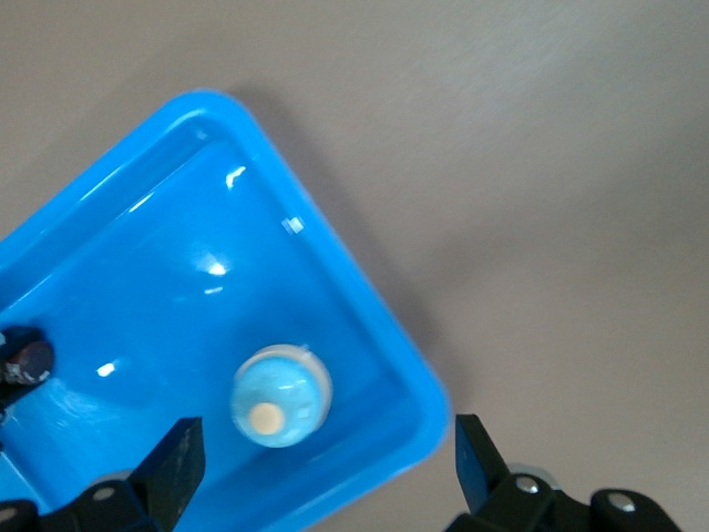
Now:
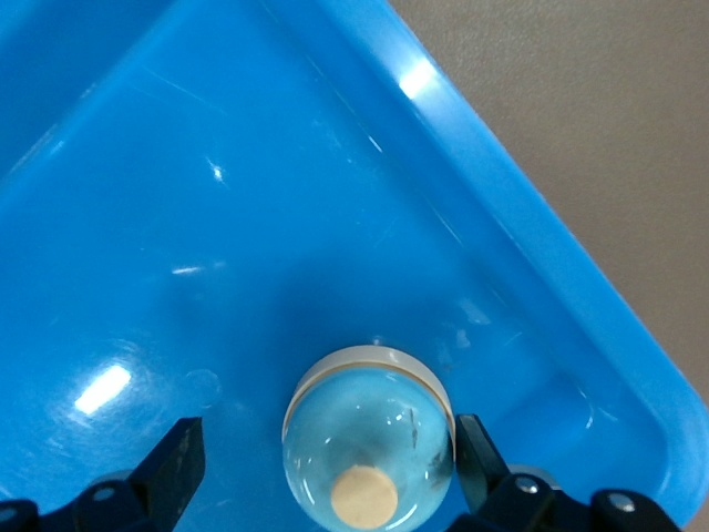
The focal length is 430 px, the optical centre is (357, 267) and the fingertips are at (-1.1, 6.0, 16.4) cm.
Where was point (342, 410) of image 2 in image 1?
[262, 377]
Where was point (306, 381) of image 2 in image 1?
[248, 361]
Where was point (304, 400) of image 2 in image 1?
[245, 371]
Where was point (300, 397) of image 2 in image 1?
[245, 370]
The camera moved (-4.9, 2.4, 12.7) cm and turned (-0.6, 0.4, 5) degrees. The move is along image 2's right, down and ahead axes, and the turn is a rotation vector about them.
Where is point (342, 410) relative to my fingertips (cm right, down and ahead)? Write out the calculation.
Same point in image 1: (262, 377)
Lens distortion: small
With the camera's turn undone = (262, 377) rotated by (0.6, -0.4, -5) degrees = (269, 380)
Shift in x = 269 - 342 = -73 px
Pixels from centre = 269 - 357 = -88 px
Depth = (focal length * move right - pixels from centre * move ahead) / shift = (430 * (-4.9) - (-88) * 12.7) / (-73) = (-2107 - (-1117.6)) / (-73) = -989.4 / (-73) = 13.6 cm
Right of the camera = (x - centre x) * depth / focal length = (342 - 357) * 13.6 / 430 = -0.5 cm
Down from the camera = (y - centre y) * depth / focal length = (410 - 267) * 13.6 / 430 = 4.5 cm
From the fingertips = (right, down, depth) - fingertips = (-0.5, 4.5, 13.6) - (-1.1, 6.0, 16.4) = (0.6, -1.5, -2.8) cm
Between the fingers? maybe
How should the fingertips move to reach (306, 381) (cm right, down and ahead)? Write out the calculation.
Same point in image 1: (248, 361)
Lens distortion: small
With the camera's turn undone = (248, 361) rotated by (0.6, -0.4, -5) degrees = (253, 366)
Shift in x = 253 - 306 = -53 px
Pixels from centre = 253 - 357 = -104 px
Depth = (focal length * move right - pixels from centre * move ahead) / shift = (430 * (-4.9) - (-104) * 12.7) / (-53) = (-2107 - (-1320.8)) / (-53) = -786.2 / (-53) = 14.8 cm
Right of the camera = (x - centre x) * depth / focal length = (306 - 357) * 14.8 / 430 = -1.8 cm
Down from the camera = (y - centre y) * depth / focal length = (381 - 267) * 14.8 / 430 = 3.9 cm
From the fingertips = (right, down, depth) - fingertips = (-1.8, 3.9, 14.8) - (-1.1, 6.0, 16.4) = (-0.7, -2.1, -1.6) cm
Between the fingers? no
